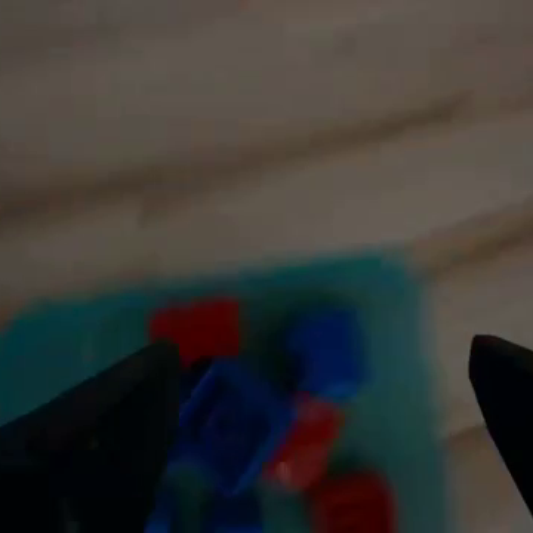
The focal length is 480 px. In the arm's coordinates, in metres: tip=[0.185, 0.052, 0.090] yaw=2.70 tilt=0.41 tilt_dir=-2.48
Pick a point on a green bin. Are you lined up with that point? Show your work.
Green bin: pixel (65, 333)
Spot straight below the gripper: (267, 319)
Offset right in the image ≈ -0.084 m
Offset up in the image ≈ -0.004 m
Image right, in the arm's axes = (cos(yaw), sin(yaw)) = (cos(2.70), sin(2.70)) = (-0.904, 0.427)
Image up, in the arm's axes = (-sin(yaw), cos(yaw)) = (-0.427, -0.904)
Move = offset right × image right + offset up × image up = -0.084 × (-0.904, 0.427) + (-0.004) × (-0.427, -0.904) = (0.078, -0.032) m
Target = tip + move = (0.185, 0.052) + (0.078, -0.032) = (0.263, 0.020) m
Distance to move = √(0.078² + (-0.032)²) = 0.084 m
Lined up (within 0.02 m)? 0.084 ≥ 0.02, so no
